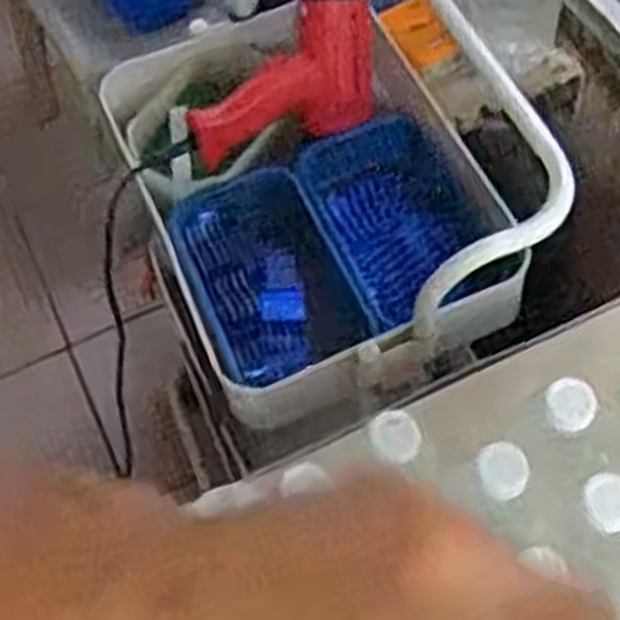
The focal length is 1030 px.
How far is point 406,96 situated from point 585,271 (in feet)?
0.968

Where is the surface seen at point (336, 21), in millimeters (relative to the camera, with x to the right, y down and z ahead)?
(26, -281, 985)

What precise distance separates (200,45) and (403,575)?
35.29 inches

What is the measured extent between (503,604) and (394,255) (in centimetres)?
76.6

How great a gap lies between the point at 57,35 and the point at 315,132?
3.142ft

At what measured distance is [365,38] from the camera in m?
0.995

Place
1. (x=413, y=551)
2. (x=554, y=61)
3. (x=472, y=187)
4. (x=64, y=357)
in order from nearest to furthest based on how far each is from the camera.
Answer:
(x=413, y=551) < (x=472, y=187) < (x=554, y=61) < (x=64, y=357)

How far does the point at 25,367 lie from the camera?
1663mm

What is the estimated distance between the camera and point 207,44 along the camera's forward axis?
3.450 feet

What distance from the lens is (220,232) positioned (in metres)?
0.988

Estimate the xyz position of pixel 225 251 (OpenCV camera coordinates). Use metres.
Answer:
(-0.081, -0.056, 0.980)

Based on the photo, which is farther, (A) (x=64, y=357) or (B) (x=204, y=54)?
(A) (x=64, y=357)

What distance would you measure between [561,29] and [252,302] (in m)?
0.441

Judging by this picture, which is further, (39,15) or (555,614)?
(39,15)

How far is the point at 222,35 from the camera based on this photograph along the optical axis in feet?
3.505

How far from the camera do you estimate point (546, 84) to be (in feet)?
3.610

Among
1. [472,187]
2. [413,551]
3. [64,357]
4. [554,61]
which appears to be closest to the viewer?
[413,551]

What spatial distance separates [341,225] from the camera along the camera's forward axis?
1002 millimetres

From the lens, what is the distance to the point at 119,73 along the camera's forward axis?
3.429 ft

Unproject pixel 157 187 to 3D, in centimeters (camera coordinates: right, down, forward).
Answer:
(-14.8, -11.9, 99.2)

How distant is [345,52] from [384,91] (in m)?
0.054

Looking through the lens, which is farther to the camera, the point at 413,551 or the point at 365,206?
the point at 365,206

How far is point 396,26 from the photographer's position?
3.484ft
